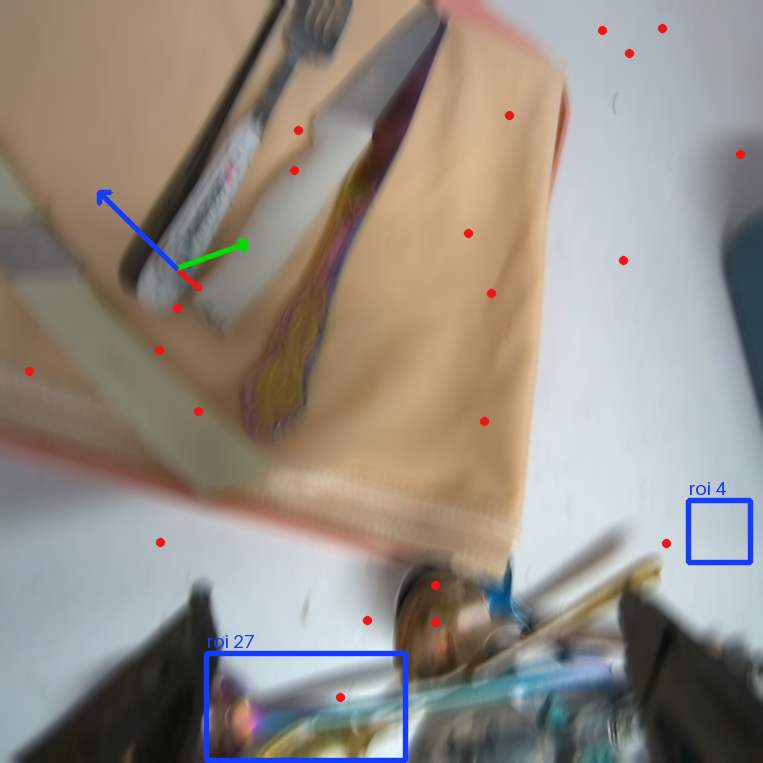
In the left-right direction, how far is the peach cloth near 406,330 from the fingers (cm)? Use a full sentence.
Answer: The arm's lateral step to align the jaws with the peach cloth near 406,330 is 0.6 cm to the left.
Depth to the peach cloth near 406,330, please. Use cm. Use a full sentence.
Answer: From the lens, the peach cloth near 406,330 is about 20.1 cm away.
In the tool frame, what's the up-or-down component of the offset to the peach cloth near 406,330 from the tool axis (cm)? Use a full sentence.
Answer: The up/down move of the end effector in its own frame that lines it up with the peach cloth near 406,330 is 1.4 cm up.
